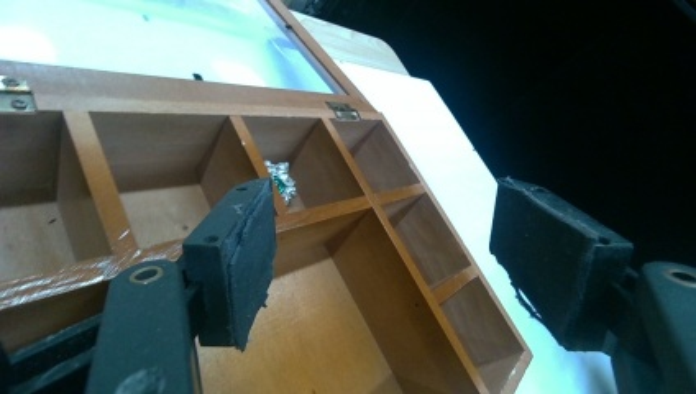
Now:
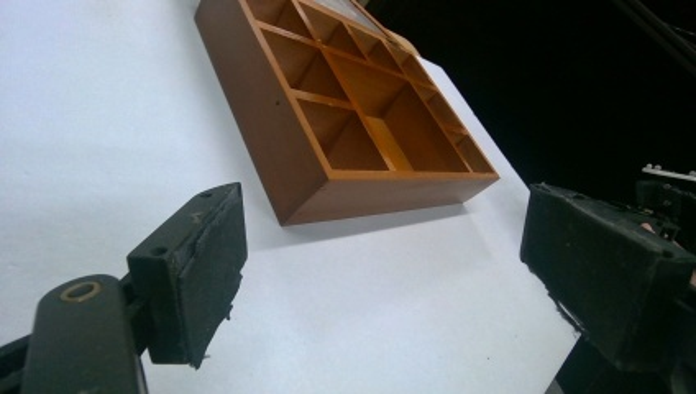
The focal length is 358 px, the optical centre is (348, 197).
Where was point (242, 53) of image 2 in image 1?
out of view
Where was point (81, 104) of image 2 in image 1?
out of view
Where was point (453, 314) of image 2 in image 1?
out of view
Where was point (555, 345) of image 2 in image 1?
out of view
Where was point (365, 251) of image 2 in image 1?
out of view
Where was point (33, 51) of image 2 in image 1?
out of view
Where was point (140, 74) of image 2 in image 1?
out of view
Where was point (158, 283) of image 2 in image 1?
on the gripper
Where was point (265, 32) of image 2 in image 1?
out of view
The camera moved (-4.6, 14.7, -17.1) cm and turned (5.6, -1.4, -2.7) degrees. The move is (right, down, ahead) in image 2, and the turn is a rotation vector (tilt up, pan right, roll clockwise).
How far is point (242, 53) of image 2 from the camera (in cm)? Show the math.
In image 1: out of view, so can't triangulate
Depth by eye ~ 23.9 cm
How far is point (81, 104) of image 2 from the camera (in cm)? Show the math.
In image 1: out of view, so can't triangulate
Depth by eye ~ 18.3 cm
